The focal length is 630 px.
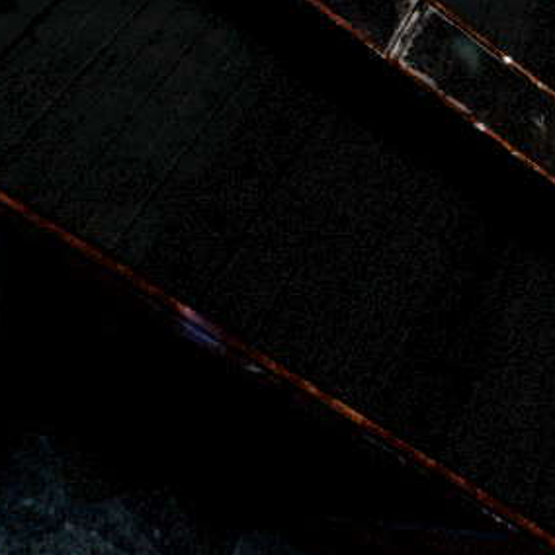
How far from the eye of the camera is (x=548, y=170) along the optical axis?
2.86m

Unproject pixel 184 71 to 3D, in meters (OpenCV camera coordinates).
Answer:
(-0.39, -0.89, 2.59)

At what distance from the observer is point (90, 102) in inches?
97.3

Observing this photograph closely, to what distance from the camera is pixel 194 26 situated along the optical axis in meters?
2.62

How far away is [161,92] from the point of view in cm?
255

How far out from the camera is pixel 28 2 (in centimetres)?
245

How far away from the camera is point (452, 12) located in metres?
3.21

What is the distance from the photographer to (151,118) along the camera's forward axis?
2.53 m

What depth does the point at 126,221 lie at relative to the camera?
246 cm

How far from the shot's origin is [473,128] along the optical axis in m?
2.78
